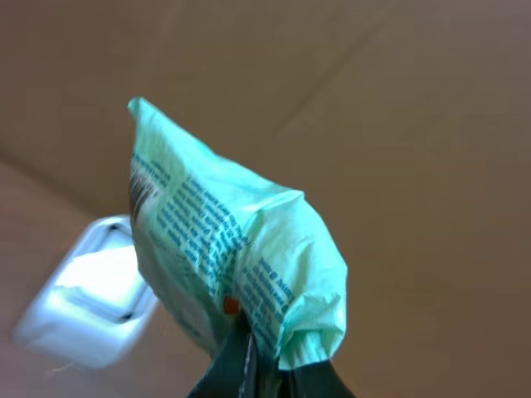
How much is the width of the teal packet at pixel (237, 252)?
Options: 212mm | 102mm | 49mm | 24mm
49mm
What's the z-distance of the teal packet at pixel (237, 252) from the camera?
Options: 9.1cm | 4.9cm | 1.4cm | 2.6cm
9.1cm
